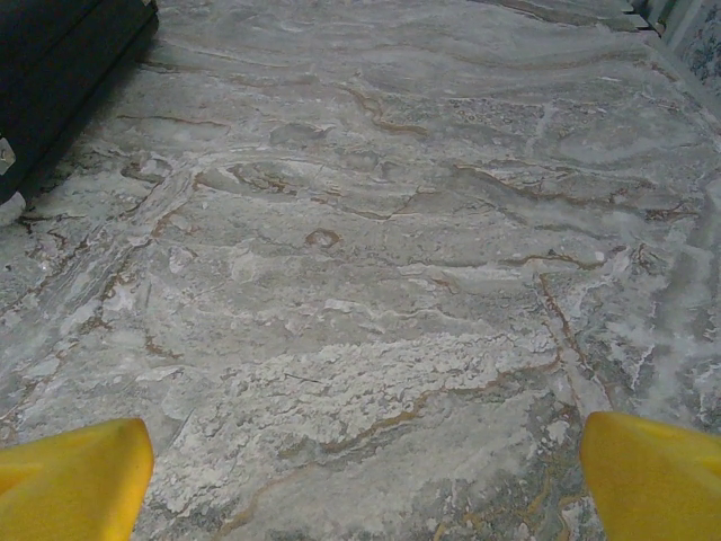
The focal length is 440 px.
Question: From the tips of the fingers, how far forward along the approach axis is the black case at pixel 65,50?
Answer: Around 0.170 m.

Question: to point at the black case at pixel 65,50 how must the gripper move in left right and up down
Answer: 0.145 m to the left / 0.079 m up.

